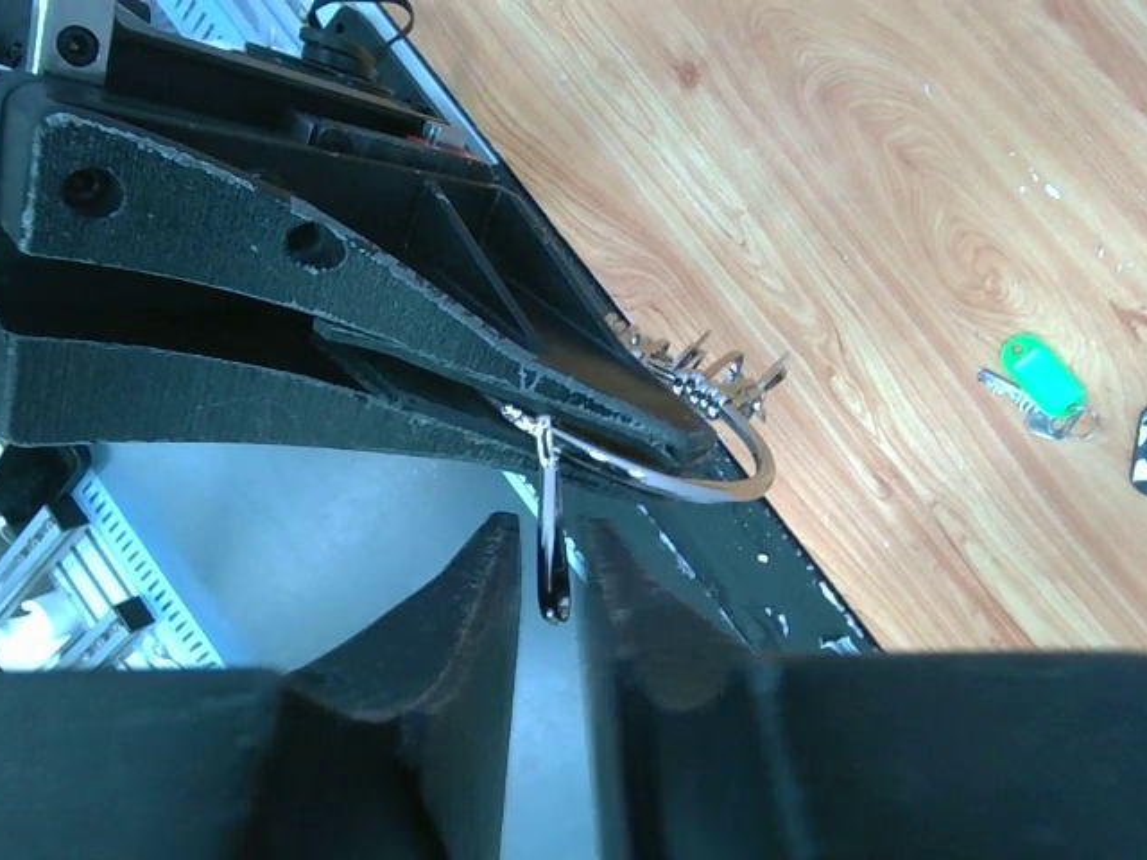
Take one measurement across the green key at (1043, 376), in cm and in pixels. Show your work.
Real span ≈ 5.0 cm
Edge pixels: (1008, 338), (1076, 412)
Apparent span = √((1076 − 1008)² + (412 − 338)²) = 100 px
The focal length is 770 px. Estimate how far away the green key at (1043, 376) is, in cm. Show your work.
Depth = focal length × real span ÷ apparent span = 770 × 5.0 ÷ 100 = 38.5 cm
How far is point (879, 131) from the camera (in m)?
0.402
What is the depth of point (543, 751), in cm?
55.2
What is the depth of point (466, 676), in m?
0.069
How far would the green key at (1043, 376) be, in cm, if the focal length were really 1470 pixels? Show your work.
Depth = focal length × real span ÷ apparent span = 1470 × 5.0 ÷ 100 = 73.5 cm
